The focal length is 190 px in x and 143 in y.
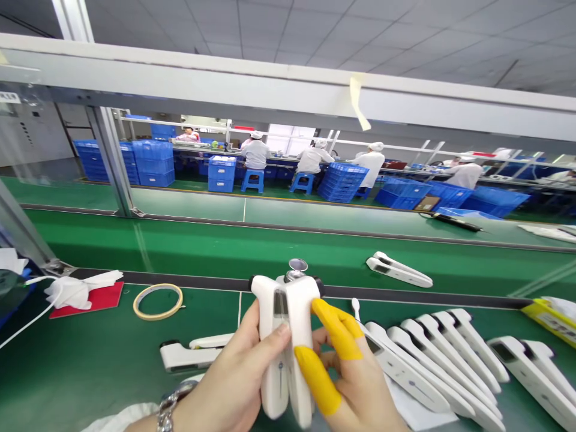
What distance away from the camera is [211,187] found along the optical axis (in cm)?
301.6

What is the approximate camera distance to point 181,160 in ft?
13.238

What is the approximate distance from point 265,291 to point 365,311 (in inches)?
12.70

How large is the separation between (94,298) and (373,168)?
3.784m

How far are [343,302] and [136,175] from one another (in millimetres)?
3610

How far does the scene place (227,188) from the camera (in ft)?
10.021

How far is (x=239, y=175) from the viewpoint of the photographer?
374.2 cm

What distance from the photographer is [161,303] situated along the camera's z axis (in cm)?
32.9

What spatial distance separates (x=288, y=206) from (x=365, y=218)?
507mm

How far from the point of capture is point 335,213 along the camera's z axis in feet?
4.394

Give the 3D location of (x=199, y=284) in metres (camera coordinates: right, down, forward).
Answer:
(-0.200, 0.208, 0.393)

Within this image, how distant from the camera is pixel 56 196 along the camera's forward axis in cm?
63.9

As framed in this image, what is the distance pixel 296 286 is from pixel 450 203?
16.949 ft

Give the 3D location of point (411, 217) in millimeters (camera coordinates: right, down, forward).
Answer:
(705, 10, 1301)

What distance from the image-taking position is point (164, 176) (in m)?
2.808

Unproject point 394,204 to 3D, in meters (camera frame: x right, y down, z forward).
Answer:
(1.766, -0.251, 3.725)

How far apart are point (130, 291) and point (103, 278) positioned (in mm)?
75

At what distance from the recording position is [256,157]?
3035mm
